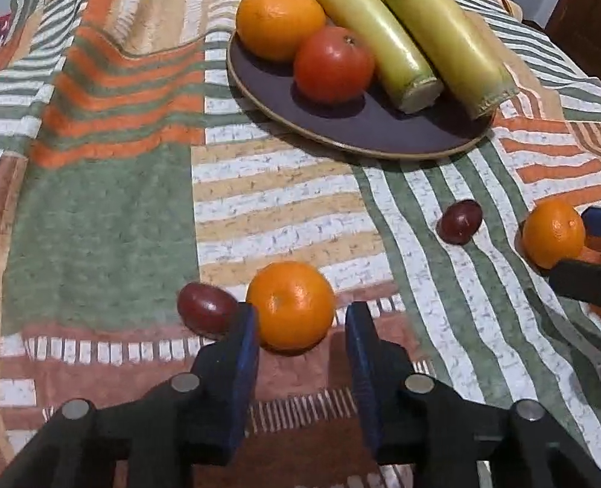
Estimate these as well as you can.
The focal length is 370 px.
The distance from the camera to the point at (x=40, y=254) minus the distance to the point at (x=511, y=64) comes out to -127 millimeters.
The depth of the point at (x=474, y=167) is 202 millimeters.
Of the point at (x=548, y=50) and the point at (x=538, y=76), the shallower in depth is the point at (x=538, y=76).
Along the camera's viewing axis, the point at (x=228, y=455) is 69 millimeters out.
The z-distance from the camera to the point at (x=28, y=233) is 156 millimeters.
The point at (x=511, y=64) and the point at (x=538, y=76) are 35 millimeters apart.
